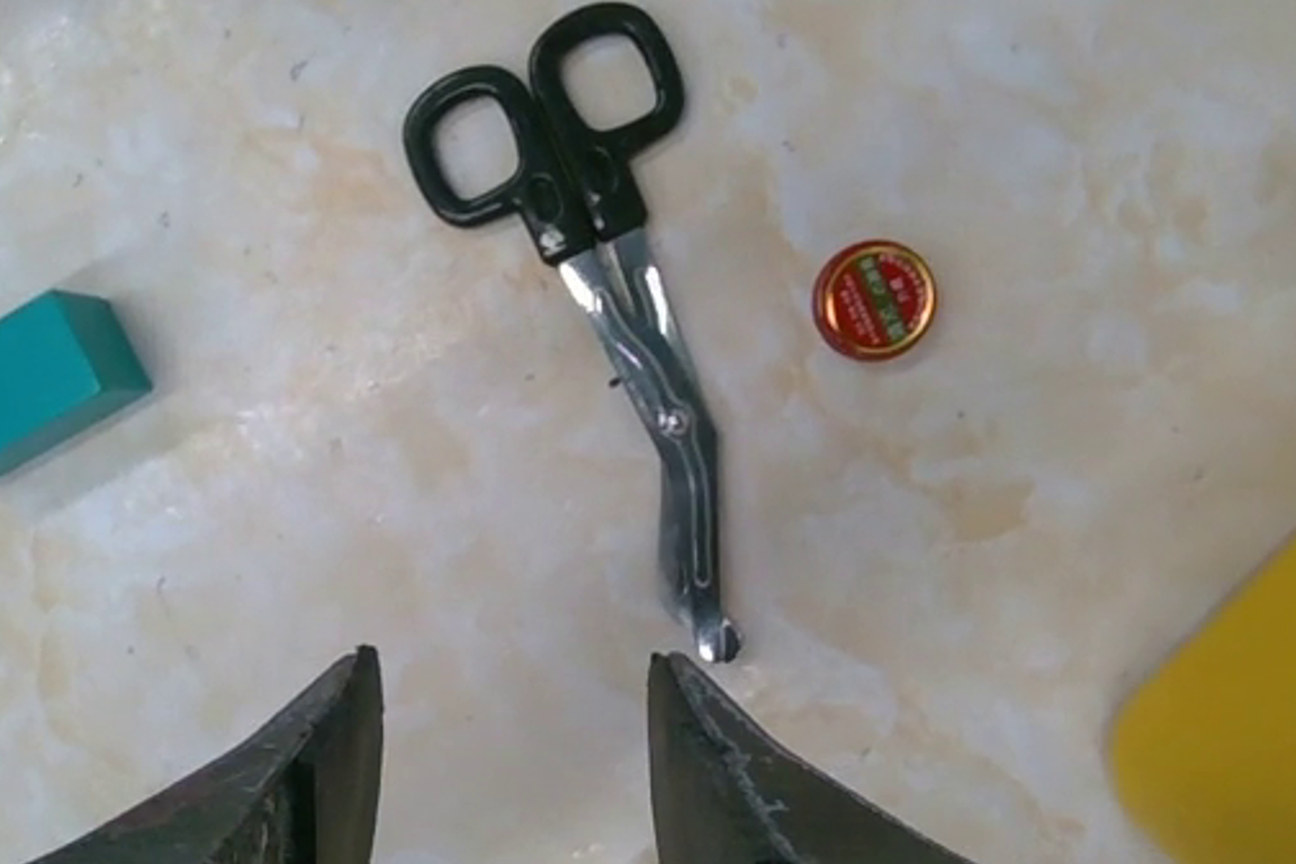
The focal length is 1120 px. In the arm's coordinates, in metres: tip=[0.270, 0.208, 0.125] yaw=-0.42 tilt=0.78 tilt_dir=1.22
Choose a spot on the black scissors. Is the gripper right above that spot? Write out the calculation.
Black scissors: at (569, 191)
Going straight down, the gripper lands at: (555, 571)
Error right in the image ≈ 0.004 m
Error up in the image ≈ 0.085 m
Image right, in the arm's axes = (cos(yaw), sin(yaw)) = (cos(-0.42), sin(-0.42)) = (0.913, -0.408)
Image up, in the arm's axes = (-sin(yaw), cos(yaw)) = (0.408, 0.913)
Move = error right × image right + error up × image up = 0.004 × (0.913, -0.408) + 0.085 × (0.408, 0.913) = (0.038, 0.076) m
Goal = tip + move = (0.270, 0.208) + (0.038, 0.076) = (0.308, 0.284) m
Length of the move = √(0.038² + 0.076²) = 0.085 m
Lined up (within 0.02 m)? 0.085 ≥ 0.02, so no
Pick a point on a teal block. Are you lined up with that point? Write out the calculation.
Teal block: at (39, 376)
Going straight down, the gripper lands at: (555, 571)
Error right in the image ≈ -0.110 m
Error up in the image ≈ 0.044 m
Image right, in the arm's axes = (cos(yaw), sin(yaw)) = (cos(-0.42), sin(-0.42)) = (0.913, -0.408)
Image up, in the arm's axes = (-sin(yaw), cos(yaw)) = (0.408, 0.913)
Move = error right × image right + error up × image up = -0.110 × (0.913, -0.408) + 0.044 × (0.408, 0.913) = (-0.082, 0.085) m
Goal = tip + move = (0.270, 0.208) + (-0.082, 0.085) = (0.188, 0.293) m
Length of the move = √((-0.082)² + 0.085²) = 0.118 m
Lined up (within 0.02 m)? 0.118 ≥ 0.02, so no
